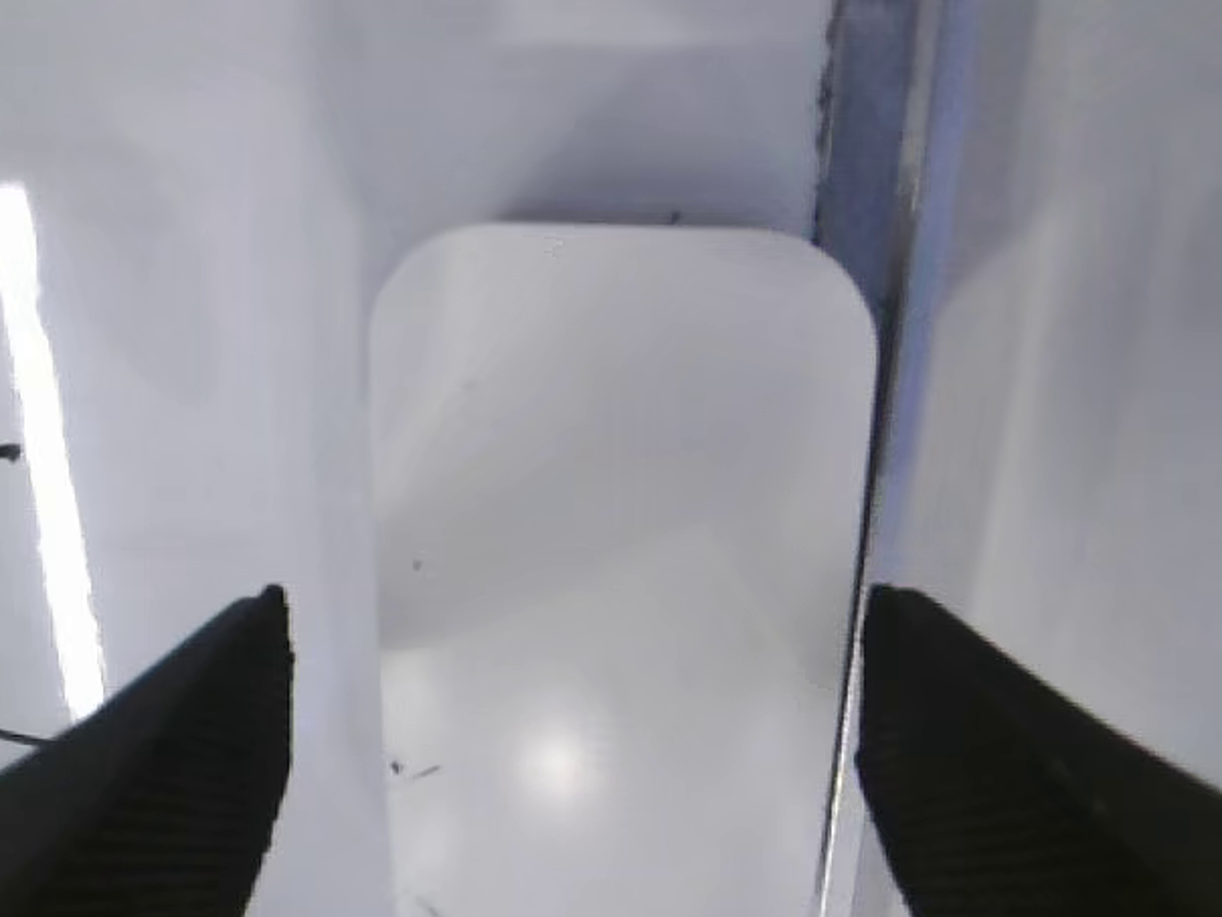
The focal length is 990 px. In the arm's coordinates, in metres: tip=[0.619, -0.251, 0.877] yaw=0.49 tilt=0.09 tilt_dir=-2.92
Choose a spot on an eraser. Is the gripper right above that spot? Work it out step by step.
Eraser: pixel (616, 444)
Where the gripper would land: (572, 634)
Offset right in the picture ≈ 0.005 m
Offset up in the picture ≈ 0.026 m
Picture right, in the arm's axes = (cos(yaw), sin(yaw)) = (cos(0.49), sin(0.49)) = (0.882, 0.471)
Picture up, in the arm's axes = (-sin(yaw), cos(yaw)) = (-0.471, 0.882)
Move = offset right * picture right + offset up * picture up = 0.005 * (0.882, 0.471) + 0.026 * (-0.471, 0.882) = (-0.008, 0.025) m
New position = tip + move = (0.619, -0.251) + (-0.008, 0.025) = (0.611, -0.226) m
Distance to move = sqrt((-0.008)^2 + 0.025^2) = 0.026 m
Lined up (within 0.02 m)? 0.026 >= 0.02, so no
